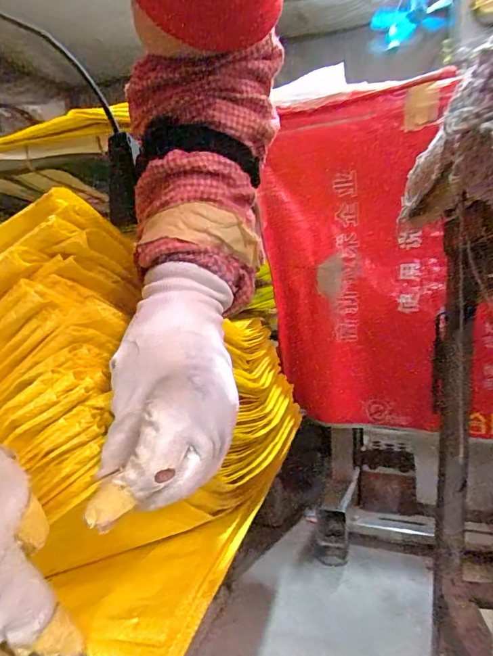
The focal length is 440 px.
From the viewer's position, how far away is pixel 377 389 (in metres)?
0.749

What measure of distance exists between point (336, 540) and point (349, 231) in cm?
54.7

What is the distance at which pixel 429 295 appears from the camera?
0.669 metres

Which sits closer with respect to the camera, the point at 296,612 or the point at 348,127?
the point at 296,612

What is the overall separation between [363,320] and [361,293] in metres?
0.046

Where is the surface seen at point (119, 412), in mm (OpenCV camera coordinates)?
(-69, 46, 237)

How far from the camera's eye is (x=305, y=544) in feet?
2.553

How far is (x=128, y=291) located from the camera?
0.308 metres

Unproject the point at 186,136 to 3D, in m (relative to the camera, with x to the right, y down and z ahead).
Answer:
(-0.039, -0.126, 0.289)

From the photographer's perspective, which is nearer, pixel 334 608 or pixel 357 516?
pixel 334 608

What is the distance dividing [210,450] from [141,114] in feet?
0.765

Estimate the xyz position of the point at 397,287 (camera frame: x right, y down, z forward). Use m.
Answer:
(0.245, -0.066, 0.709)

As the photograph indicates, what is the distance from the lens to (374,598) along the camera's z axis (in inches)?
25.85

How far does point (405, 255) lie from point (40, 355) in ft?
1.931

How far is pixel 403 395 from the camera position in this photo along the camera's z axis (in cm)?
69.0

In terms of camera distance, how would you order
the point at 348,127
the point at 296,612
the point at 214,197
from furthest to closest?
the point at 348,127, the point at 296,612, the point at 214,197

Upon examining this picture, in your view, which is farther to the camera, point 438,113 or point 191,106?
point 438,113

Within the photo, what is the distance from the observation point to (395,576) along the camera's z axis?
71.3 cm

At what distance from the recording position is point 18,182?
0.987m

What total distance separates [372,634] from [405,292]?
486 millimetres

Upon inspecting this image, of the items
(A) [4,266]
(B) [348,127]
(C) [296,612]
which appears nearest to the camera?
(A) [4,266]

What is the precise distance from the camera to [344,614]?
2.048 feet

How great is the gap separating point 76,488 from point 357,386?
623mm
